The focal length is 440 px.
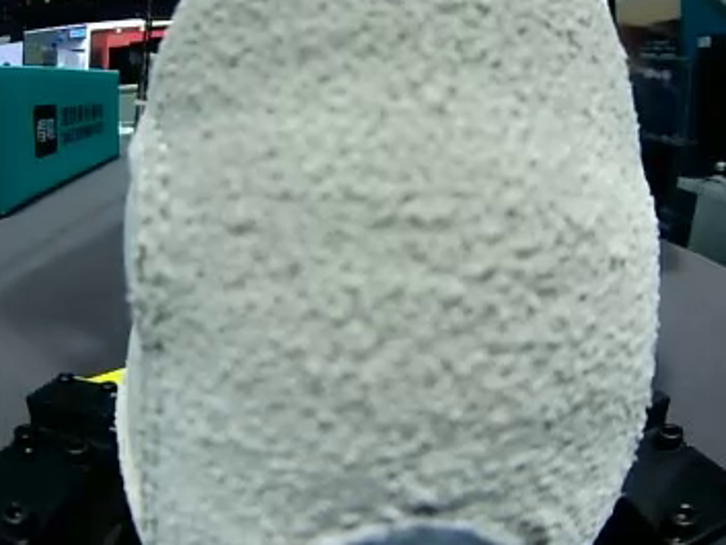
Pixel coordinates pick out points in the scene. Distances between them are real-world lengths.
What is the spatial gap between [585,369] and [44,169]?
50.6cm

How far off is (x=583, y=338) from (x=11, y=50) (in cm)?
623.3

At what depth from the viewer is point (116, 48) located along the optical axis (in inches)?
157.82

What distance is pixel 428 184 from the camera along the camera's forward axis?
0.042 metres

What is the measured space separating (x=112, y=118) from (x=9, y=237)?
38.1cm

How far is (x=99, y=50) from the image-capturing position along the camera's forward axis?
12.984 ft

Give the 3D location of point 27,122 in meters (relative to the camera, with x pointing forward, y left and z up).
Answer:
(0.323, 0.340, 0.134)

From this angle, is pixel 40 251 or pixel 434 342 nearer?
pixel 434 342

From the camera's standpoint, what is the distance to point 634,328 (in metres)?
0.046

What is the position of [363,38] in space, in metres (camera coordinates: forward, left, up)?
(0.041, 0.000, 0.025)

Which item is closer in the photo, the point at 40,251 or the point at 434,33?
the point at 434,33

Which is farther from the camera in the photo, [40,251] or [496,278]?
[40,251]

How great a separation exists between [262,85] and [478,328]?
0.111ft

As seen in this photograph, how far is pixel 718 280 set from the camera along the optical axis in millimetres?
256

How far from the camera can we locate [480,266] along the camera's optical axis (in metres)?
0.042

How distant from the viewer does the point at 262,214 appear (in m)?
0.042

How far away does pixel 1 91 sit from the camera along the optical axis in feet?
0.866

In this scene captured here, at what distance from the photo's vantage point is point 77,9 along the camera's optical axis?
3.661 m

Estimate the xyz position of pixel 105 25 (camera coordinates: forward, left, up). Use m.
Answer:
(3.853, 3.077, 2.758)

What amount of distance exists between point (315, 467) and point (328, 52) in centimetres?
4.4
